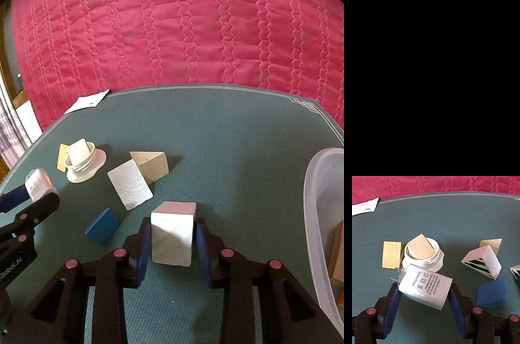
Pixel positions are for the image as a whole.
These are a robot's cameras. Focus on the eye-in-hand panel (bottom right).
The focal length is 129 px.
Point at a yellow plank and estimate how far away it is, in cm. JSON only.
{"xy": [392, 255], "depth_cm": 19.0}
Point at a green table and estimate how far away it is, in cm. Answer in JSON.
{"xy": [445, 216], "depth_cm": 29.9}
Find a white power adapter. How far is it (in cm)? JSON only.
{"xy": [424, 290], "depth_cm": 10.6}
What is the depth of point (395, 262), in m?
0.189
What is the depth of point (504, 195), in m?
0.414
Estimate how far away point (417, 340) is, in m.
0.112
